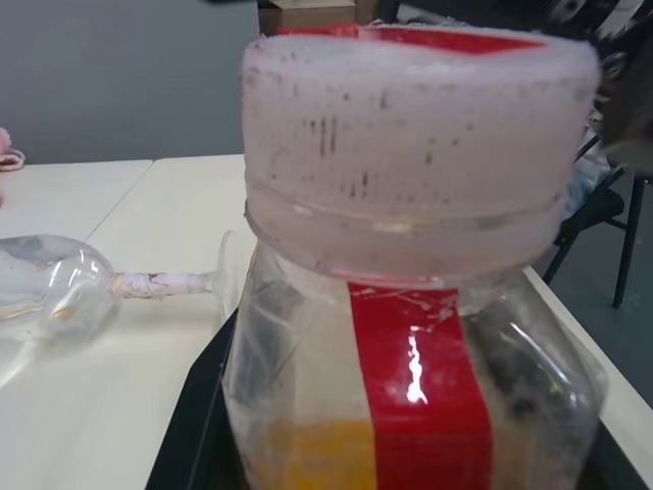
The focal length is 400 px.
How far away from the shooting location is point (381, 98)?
68 millimetres

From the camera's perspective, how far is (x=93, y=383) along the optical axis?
236mm

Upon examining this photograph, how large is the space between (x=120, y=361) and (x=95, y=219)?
230 mm

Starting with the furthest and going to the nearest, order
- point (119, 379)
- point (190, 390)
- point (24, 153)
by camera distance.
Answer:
point (24, 153)
point (119, 379)
point (190, 390)

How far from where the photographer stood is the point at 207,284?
261mm

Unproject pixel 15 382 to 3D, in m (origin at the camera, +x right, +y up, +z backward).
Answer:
(-0.183, -0.080, -0.237)

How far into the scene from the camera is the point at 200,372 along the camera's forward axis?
6.8 cm

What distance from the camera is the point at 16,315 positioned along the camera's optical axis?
0.252m

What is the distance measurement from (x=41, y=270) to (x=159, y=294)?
0.246 ft

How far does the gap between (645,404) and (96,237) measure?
44.4 centimetres

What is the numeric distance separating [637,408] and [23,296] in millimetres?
363

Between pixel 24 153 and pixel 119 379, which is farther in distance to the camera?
pixel 24 153

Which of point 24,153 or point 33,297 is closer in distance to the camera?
point 33,297

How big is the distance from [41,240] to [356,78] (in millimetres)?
273

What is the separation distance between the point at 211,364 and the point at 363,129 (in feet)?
0.158

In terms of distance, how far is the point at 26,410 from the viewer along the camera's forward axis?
0.221 m

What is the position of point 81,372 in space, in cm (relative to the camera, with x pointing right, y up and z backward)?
(-14.8, -7.6, -24.2)

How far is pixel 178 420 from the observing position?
6.1cm

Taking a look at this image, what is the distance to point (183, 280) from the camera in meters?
0.254

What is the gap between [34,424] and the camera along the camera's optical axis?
21.5 cm

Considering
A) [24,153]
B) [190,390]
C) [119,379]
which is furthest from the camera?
[24,153]

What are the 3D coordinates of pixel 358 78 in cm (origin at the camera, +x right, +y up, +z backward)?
(0.6, 2.9, -6.8)
